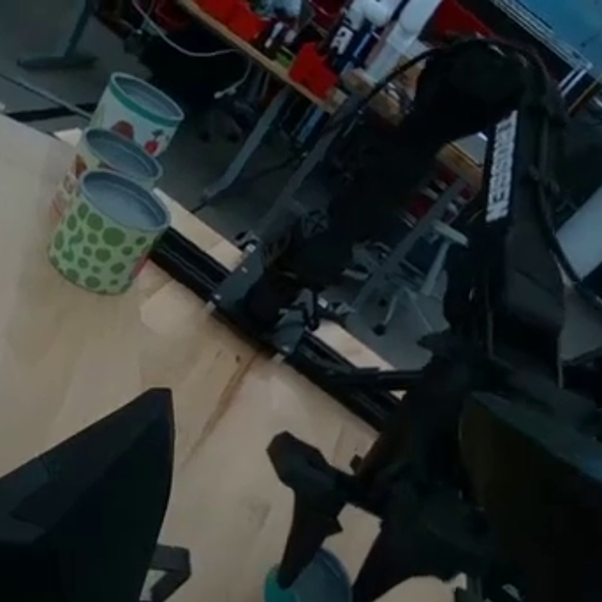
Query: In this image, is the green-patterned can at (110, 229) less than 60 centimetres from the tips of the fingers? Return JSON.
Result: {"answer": true}
